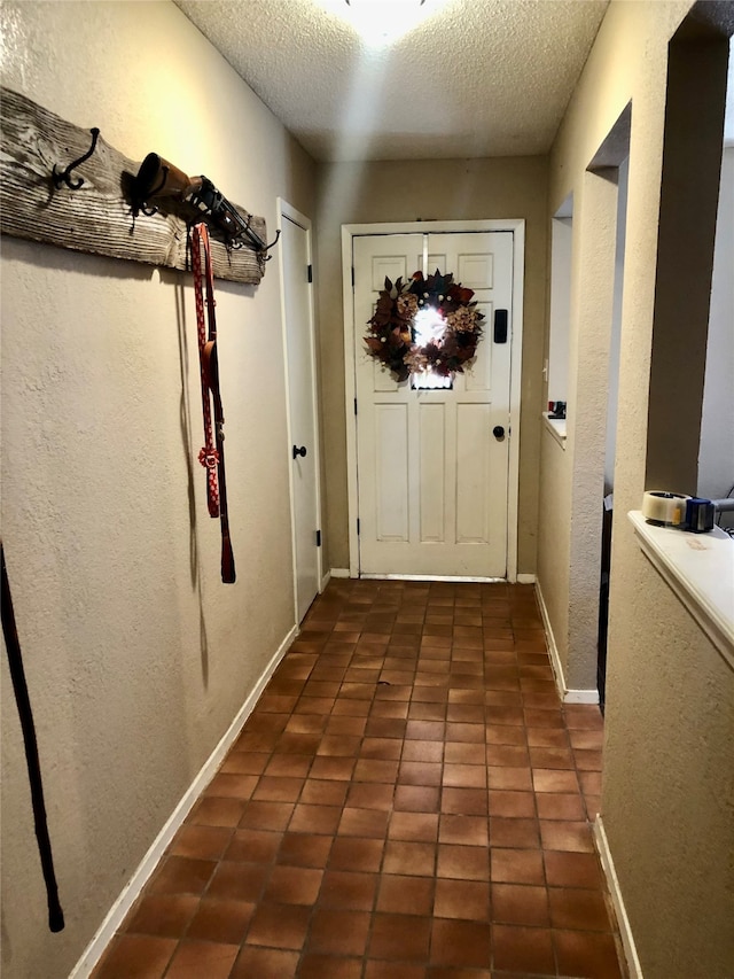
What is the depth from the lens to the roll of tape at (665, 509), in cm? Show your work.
Opposite edges: (641, 504), (686, 512)
True size across the line of sight ≈ 9.5 cm
Size in the image = √((686 − 641)² + (512 − 504)²) = 46 px
Focal length ≈ 700 px
Distance from the camera = focal length × true size ÷ size in the image = 700 × 9.5 ÷ 46 = 144.6 cm
